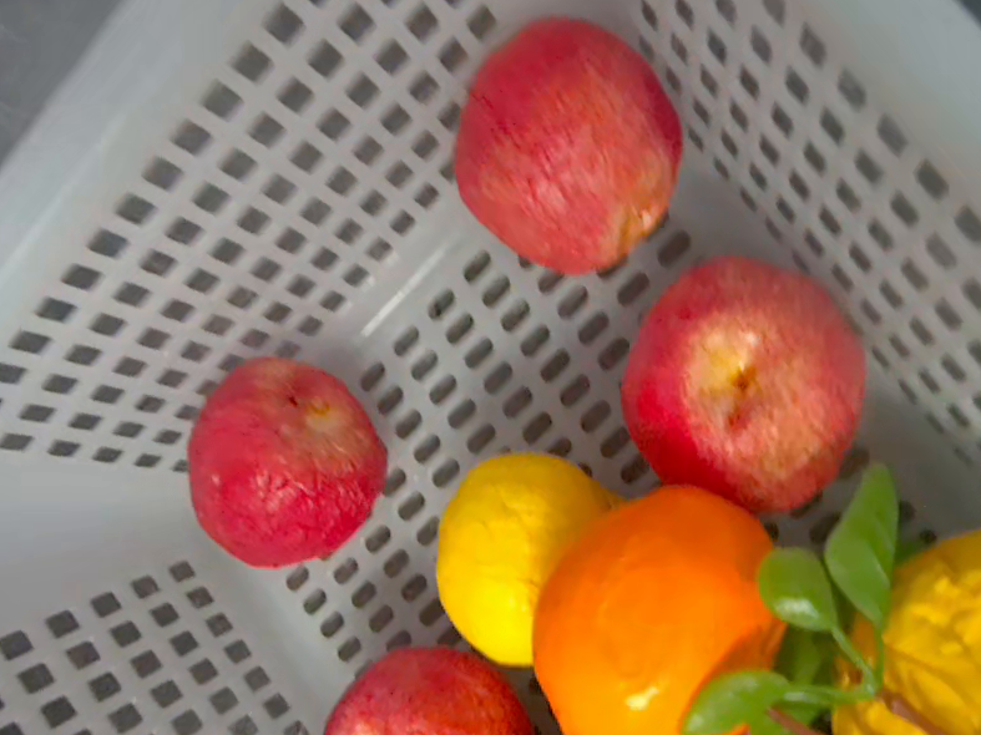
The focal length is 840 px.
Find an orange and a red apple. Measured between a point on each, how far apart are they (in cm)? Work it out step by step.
Orange: pixel (652, 619), depth ≈ 17.1 cm
Red apple: pixel (569, 136), depth ≈ 19.2 cm
Difference across the image ≈ 10.1 cm
Depth difference = 19.2 - 17.1 = 2.1 cm
Total distance = √(difference across the image² + depth difference²) = √(10.1² + 2.1²) = 10.3 cm
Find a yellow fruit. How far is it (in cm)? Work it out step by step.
Location: (527, 500)
Edges: (461, 635), (559, 458)
Apparent size = √((559 - 461)² + (635 - 458)²) = 202 px
Actual size ≈ 4.9 cm
Distance = focal length · actual size / apparent size = 840 · 4.9 / 202 = 20.4 cm
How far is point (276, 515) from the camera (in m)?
0.224
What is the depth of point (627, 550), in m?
0.175
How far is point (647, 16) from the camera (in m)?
0.198
